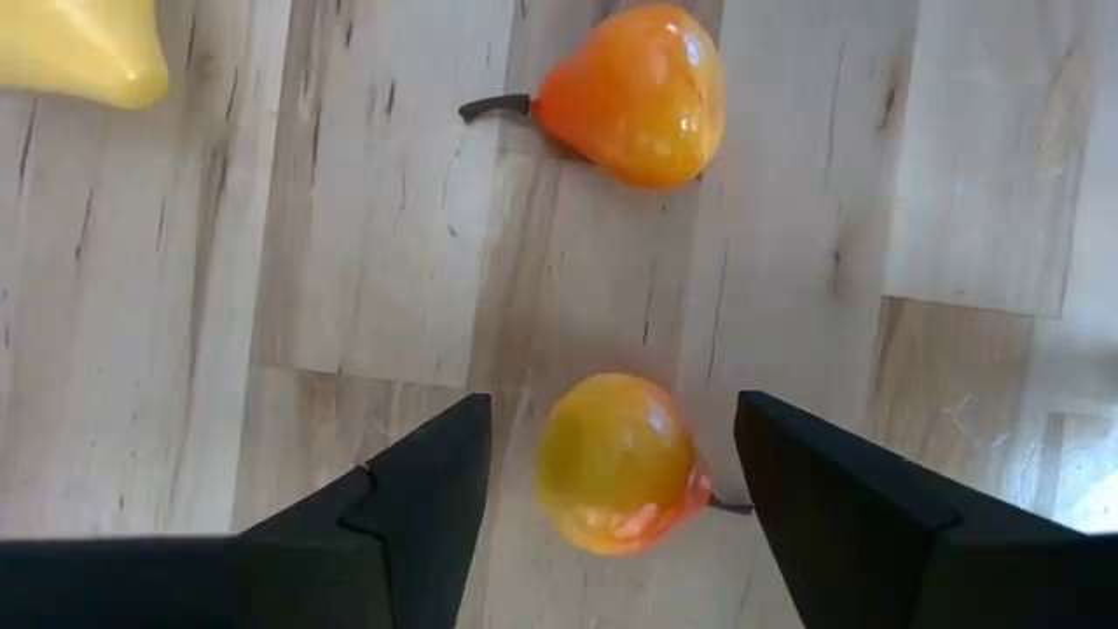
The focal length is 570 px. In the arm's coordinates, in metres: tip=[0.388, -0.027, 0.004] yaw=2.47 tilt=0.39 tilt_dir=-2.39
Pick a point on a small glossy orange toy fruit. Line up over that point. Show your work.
Small glossy orange toy fruit: pixel (615, 462)
Spot straight below the gripper: (625, 409)
Gap right in the image ≈ -0.004 m
Gap up in the image ≈ -0.007 m
Image right, in the arm's axes = (cos(yaw), sin(yaw)) = (cos(2.47), sin(2.47)) = (-0.783, 0.622)
Image up, in the arm's axes = (-sin(yaw), cos(yaw)) = (-0.622, -0.783)
Move = gap right * image right + gap up * image up = -0.004 * (-0.783, 0.622) + (-0.007) * (-0.622, -0.783) = (0.007, 0.003) m
New position = tip + move = (0.388, -0.027) + (0.007, 0.003) = (0.395, -0.024) m
Distance to move = sqrt(0.007^2 + 0.003^2) = 0.008 m
Already lined up (within 0.02 m)? 0.008 < 0.02, so yes
